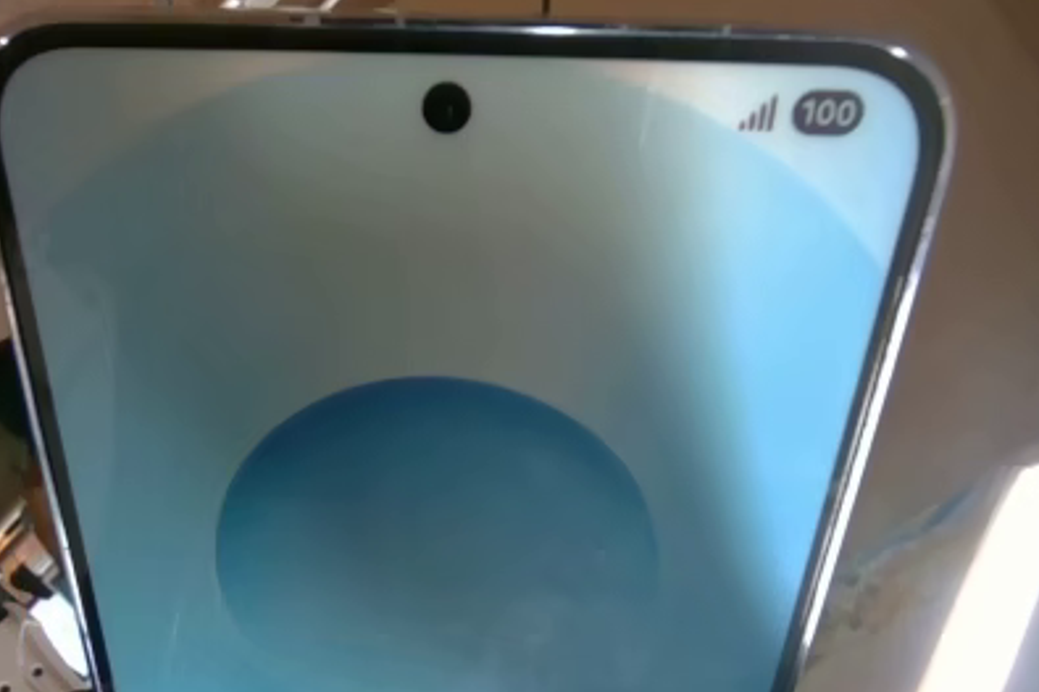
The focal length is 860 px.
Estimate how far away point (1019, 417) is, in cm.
84.8
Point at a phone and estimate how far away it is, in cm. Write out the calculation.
Position in the image: (464, 277)
Opposite edges: (43, 461), (858, 461)
Size in the image = 858 − 43 = 815 px
True size ≈ 7.4 cm
Distance = focal length × true size ÷ size in the image = 860 × 7.4 ÷ 815 = 7.8 cm
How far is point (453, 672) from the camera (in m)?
0.090
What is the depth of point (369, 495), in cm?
8.1
